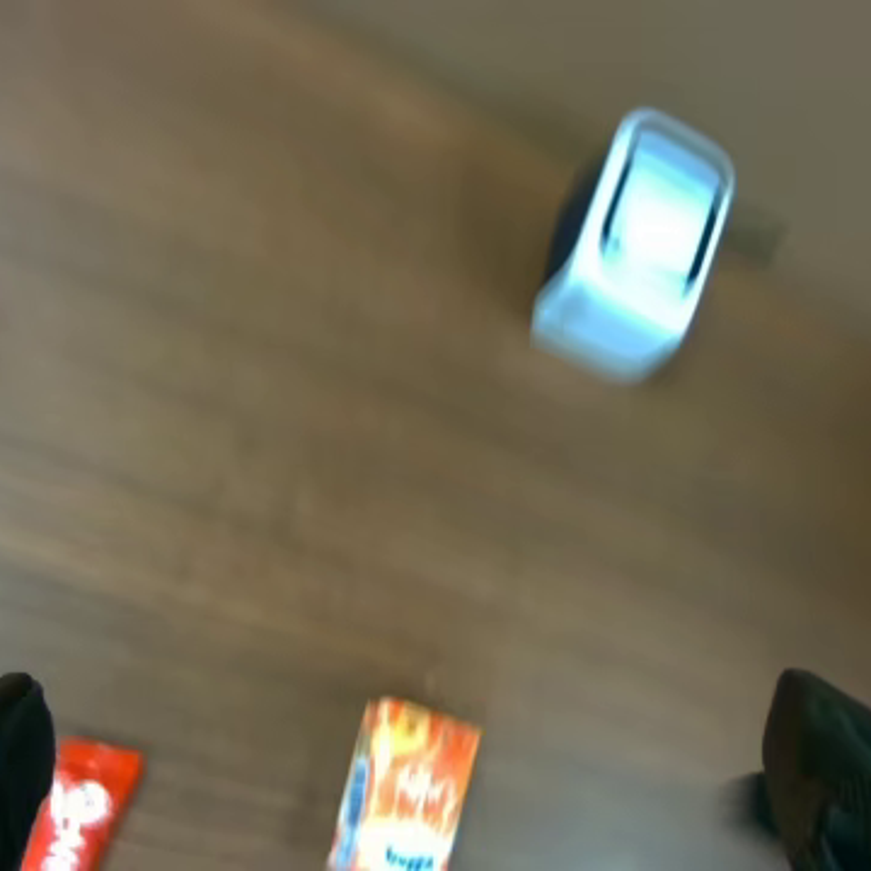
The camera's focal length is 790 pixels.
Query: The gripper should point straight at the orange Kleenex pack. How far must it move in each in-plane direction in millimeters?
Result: right: 4 millimeters; down: 214 millimeters
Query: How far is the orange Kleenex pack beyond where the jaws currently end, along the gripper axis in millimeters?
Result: 190 millimeters
